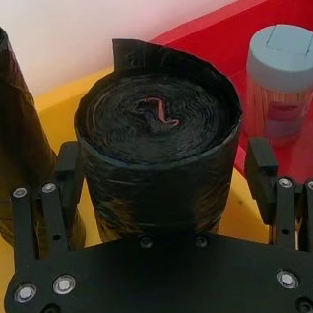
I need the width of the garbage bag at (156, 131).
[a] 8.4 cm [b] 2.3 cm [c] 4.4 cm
[c]
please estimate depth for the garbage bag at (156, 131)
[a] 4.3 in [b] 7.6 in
[a]
